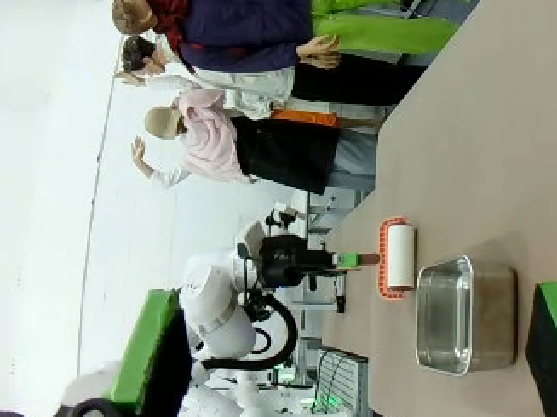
(1) At what distance from the camera does pixel [360, 383] appear? (Unit: cm) Return JSON.
Solution: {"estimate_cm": 215}
(2) Along the viewing direction, how far away is pixel [212, 217]? (Unit: cm) Return JSON.
Solution: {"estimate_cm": 496}
(3) Give me the direct distance from pixel [188, 5] to pixel [57, 68]. (Unit: cm) Return JSON.
Solution: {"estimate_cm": 275}
(4) Pixel [188, 5] vs pixel [57, 68], which is nearer the lens? Return JSON.
Solution: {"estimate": "pixel [188, 5]"}
(5) Length of the straight line joining pixel [455, 203] and pixel [57, 101]? (Unit: cm) Return JSON.
Solution: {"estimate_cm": 466}
(6) Is pixel [57, 101] less than 900 centimetres out from the lens? Return JSON.
Solution: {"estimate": true}
(7) dist pixel [360, 383] to pixel [212, 217]? (Unit: cm) Return JSON.
Solution: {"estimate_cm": 298}
(8) What's the distance to pixel [455, 203] from the camera position? (Unit: cm) Return JSON.
Solution: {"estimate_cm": 81}
